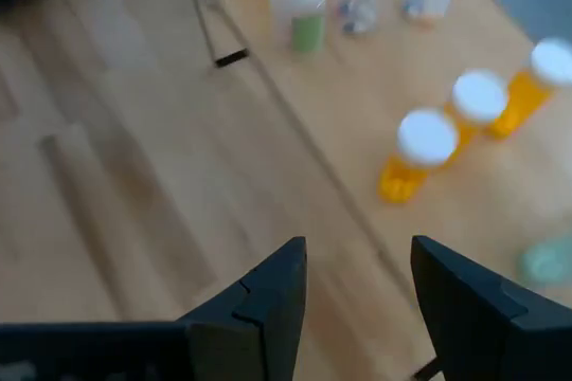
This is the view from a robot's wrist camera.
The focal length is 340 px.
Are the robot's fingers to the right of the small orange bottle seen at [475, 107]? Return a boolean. false
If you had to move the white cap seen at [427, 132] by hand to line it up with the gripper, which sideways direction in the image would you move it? left
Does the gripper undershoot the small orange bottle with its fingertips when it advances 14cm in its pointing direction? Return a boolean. false
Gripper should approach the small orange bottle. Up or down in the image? up
